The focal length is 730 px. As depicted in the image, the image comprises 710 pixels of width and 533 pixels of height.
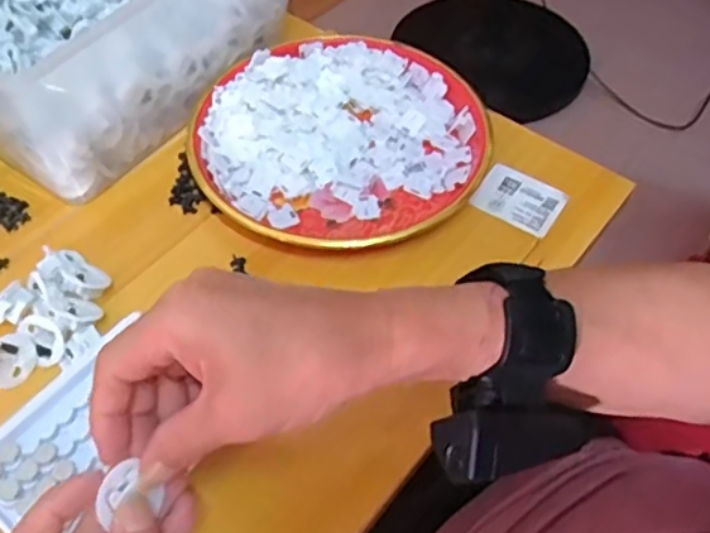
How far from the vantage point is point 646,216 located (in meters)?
1.22

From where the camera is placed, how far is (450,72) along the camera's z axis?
566 mm

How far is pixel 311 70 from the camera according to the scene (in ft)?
1.87

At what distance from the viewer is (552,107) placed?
4.087 feet

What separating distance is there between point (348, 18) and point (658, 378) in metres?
1.33

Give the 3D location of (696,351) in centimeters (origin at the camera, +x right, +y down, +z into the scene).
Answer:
(16.0, 3.9, 36.2)

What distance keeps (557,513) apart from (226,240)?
0.878 ft

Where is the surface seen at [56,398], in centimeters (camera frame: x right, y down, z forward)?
(-17.1, 7.4, 41.7)

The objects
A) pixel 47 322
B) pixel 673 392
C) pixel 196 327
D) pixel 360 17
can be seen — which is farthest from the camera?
pixel 360 17

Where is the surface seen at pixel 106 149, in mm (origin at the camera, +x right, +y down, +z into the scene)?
(-178, -84, 509)

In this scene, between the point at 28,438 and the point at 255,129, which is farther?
the point at 255,129

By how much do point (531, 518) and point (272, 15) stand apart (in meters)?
0.41

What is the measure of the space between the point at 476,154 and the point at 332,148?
10.5 centimetres

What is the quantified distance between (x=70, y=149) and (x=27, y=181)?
71mm

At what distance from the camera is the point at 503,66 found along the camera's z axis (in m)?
1.23

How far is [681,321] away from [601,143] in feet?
3.04

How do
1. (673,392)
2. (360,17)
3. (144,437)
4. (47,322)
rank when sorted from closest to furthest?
(144,437) → (673,392) → (47,322) → (360,17)

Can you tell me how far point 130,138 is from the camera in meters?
0.52

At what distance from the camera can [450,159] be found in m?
0.54

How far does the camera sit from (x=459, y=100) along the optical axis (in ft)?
1.86

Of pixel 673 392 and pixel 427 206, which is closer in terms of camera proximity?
pixel 673 392

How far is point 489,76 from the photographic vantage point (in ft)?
4.05

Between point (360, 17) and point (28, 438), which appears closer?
point (28, 438)
